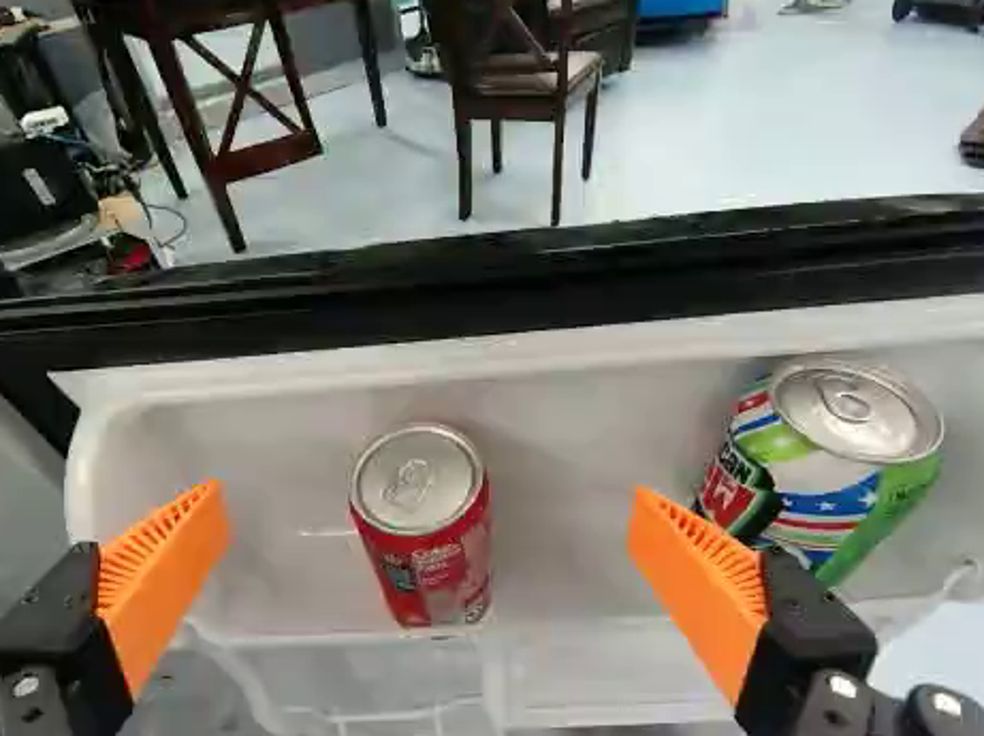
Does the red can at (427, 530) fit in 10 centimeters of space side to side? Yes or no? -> yes
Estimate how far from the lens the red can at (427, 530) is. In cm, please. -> approximately 18.5 centimeters
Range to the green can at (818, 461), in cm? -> approximately 17.4 centimeters
